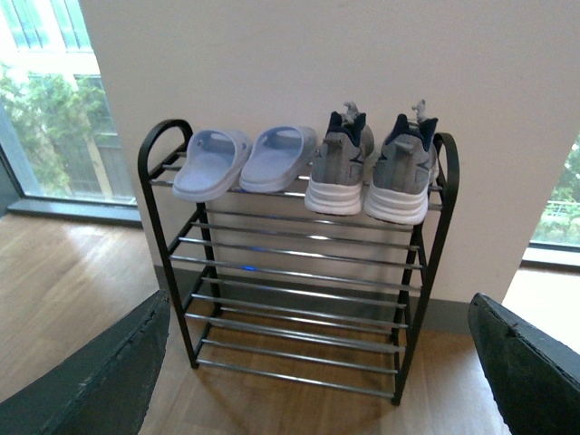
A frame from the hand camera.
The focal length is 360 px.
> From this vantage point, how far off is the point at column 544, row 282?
Roughly 1.060 meters.
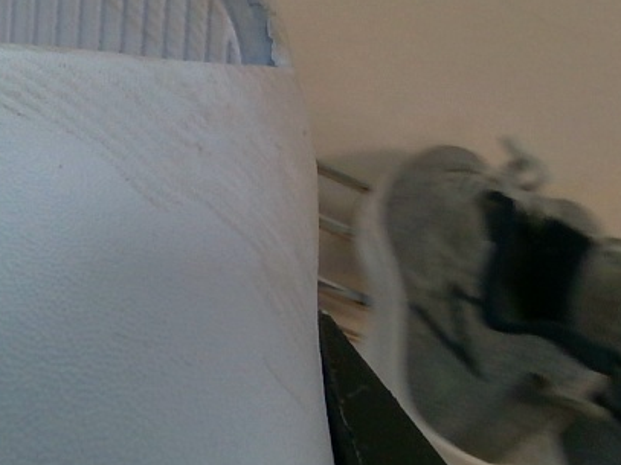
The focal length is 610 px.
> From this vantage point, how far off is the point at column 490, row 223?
Roughly 0.319 meters.
